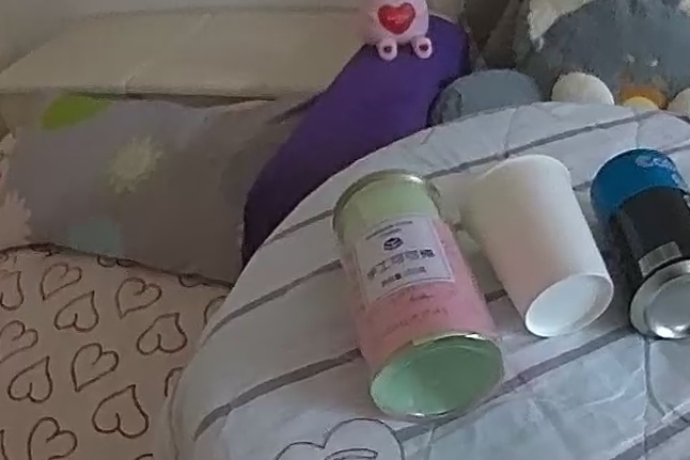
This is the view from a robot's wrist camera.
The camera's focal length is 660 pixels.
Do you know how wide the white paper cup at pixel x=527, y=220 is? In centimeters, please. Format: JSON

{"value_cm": 5.7}

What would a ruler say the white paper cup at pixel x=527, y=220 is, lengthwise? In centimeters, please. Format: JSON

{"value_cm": 10.1}

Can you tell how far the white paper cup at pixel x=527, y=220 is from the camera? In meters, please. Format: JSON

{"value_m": 0.343}

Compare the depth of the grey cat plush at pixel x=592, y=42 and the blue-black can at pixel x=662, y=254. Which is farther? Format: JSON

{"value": "grey cat plush"}

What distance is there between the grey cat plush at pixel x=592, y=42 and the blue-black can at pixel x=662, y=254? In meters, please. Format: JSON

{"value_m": 0.704}

